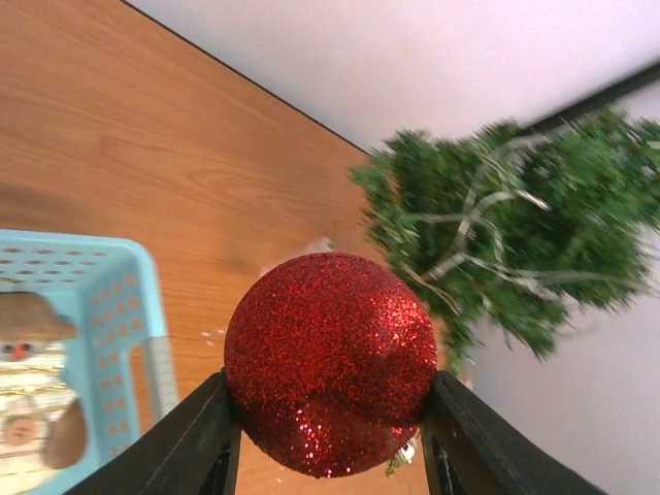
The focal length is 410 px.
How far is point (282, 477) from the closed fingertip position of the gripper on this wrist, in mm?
343

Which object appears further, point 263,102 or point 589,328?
point 589,328

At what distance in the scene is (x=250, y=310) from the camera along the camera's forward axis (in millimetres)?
85

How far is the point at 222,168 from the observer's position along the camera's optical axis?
469 mm

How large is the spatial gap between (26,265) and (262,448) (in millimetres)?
228

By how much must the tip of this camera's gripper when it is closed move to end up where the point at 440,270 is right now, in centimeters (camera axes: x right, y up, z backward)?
(8.5, 1.8, -20.9)

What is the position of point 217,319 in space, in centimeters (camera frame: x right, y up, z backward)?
(-10.6, -6.8, -38.9)

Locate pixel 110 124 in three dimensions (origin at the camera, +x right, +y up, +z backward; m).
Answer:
(-0.202, 0.116, -0.374)

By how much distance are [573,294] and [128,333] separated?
12.93 inches

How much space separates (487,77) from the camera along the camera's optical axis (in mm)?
685

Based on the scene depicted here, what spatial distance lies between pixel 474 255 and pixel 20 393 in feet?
1.003

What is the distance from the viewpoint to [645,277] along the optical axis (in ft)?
0.966

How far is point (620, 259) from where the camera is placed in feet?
0.942

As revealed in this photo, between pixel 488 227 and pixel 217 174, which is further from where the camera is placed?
pixel 217 174

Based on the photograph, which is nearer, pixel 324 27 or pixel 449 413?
pixel 449 413

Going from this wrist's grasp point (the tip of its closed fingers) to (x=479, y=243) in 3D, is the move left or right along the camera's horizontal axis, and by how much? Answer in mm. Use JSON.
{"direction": "right", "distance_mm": 107}

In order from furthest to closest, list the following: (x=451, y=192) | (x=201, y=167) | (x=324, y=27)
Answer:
(x=324, y=27)
(x=201, y=167)
(x=451, y=192)

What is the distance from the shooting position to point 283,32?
54.1 cm

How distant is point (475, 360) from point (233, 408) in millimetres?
874

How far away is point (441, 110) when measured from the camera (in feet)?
2.460

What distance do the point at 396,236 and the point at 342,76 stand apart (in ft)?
1.365

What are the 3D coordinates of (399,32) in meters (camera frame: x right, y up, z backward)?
(0.104, 0.307, -0.569)

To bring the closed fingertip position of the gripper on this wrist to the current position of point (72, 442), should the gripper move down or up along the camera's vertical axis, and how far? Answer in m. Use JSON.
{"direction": "down", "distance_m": 0.088}

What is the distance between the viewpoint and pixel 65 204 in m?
0.316

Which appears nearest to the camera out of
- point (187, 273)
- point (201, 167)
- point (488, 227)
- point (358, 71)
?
point (488, 227)

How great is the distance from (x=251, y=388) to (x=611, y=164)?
1.074 ft

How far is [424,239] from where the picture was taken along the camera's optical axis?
32.0 cm
